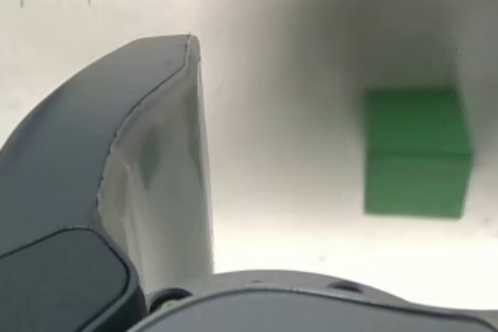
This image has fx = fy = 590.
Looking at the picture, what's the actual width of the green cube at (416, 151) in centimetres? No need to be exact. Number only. 4
